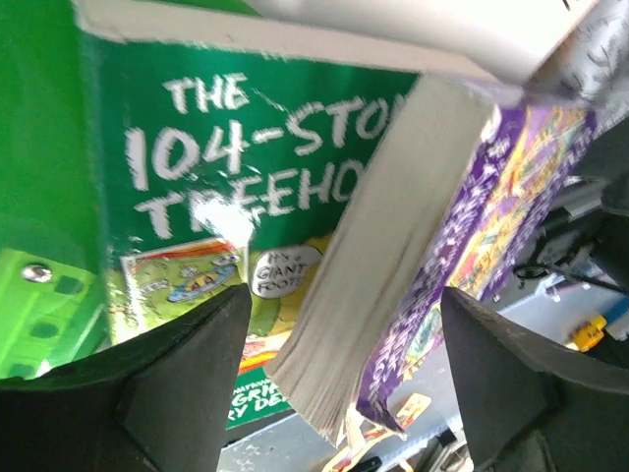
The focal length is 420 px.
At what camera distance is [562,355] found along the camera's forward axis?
0.080 metres

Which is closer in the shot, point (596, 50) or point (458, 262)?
point (458, 262)

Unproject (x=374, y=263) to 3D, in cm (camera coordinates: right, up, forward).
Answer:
(1.9, -0.8, 13.1)

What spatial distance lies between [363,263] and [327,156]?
3.5cm

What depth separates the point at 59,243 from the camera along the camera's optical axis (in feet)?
0.497

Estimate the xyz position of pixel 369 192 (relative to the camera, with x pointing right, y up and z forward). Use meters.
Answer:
(0.017, 0.014, 0.132)

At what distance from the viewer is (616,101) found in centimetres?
26.5

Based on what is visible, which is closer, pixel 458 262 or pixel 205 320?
pixel 205 320

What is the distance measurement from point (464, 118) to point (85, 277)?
142 mm

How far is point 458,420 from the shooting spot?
695 mm

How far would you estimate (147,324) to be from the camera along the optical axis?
15.1 centimetres

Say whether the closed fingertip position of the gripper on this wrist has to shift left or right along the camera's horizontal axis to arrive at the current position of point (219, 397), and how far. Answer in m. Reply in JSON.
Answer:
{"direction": "left", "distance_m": 0.036}

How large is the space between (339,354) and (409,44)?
11.5cm

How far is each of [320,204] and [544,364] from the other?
90 millimetres

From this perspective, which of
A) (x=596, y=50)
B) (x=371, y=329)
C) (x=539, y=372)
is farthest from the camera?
(x=596, y=50)

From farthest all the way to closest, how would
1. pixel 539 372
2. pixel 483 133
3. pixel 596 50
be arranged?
pixel 596 50 → pixel 483 133 → pixel 539 372

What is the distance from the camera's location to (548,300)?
47.9 centimetres

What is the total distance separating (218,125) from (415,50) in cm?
7.5

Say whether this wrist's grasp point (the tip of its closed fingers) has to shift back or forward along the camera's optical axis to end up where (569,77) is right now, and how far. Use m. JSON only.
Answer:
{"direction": "forward", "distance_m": 0.078}

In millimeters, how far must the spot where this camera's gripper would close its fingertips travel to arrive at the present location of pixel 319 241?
23

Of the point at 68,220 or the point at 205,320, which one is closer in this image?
the point at 205,320

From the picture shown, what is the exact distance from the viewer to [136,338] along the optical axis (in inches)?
3.82

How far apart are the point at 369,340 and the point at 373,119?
0.070 meters

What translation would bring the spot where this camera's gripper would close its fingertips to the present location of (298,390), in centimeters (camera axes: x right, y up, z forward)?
(-1.6, -3.6, 0.5)

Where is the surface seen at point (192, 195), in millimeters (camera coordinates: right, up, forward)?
(-34, 11, 123)

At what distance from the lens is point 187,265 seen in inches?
5.52

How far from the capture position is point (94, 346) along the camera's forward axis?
7.24 inches
